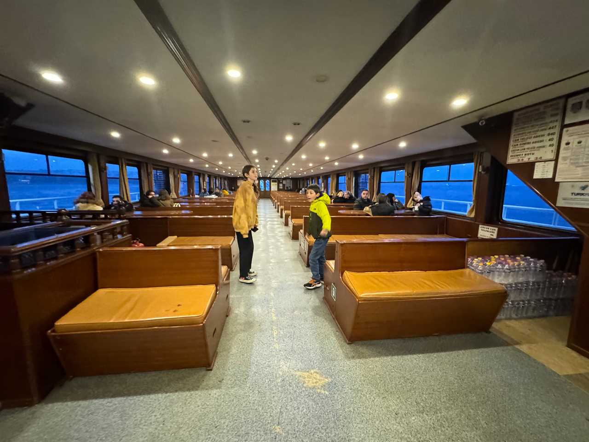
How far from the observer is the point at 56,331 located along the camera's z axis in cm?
146

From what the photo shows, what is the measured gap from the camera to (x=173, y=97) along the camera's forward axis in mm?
2812

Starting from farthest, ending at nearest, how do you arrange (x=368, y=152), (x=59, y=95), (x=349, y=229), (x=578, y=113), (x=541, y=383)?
(x=368, y=152) > (x=349, y=229) > (x=59, y=95) > (x=578, y=113) > (x=541, y=383)

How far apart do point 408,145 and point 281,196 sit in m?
7.68

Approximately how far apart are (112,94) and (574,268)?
635 centimetres

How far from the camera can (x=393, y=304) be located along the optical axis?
1.94 metres

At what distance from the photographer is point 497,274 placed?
264cm

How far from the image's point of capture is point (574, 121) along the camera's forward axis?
87.9 inches

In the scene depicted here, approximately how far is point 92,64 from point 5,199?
3769 mm

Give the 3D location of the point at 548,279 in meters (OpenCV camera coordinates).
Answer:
(3.10, 0.71, 2.69)

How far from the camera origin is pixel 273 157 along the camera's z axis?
9336 millimetres

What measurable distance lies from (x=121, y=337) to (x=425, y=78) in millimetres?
3379

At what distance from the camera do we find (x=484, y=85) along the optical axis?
228cm

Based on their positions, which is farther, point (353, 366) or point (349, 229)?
point (349, 229)

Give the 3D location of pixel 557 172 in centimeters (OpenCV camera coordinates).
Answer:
(275, -50, 231)

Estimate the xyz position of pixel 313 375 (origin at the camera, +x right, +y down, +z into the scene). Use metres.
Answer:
(0.14, 1.19, 1.70)

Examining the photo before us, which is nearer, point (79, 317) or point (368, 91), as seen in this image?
point (79, 317)

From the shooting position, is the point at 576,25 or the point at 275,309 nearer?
the point at 576,25

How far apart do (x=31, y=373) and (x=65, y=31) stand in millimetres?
2346

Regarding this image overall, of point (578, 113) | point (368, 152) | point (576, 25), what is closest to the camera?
point (576, 25)

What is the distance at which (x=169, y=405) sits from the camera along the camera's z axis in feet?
4.78

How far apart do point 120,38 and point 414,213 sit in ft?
19.6

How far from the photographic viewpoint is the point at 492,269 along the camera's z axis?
8.59 ft
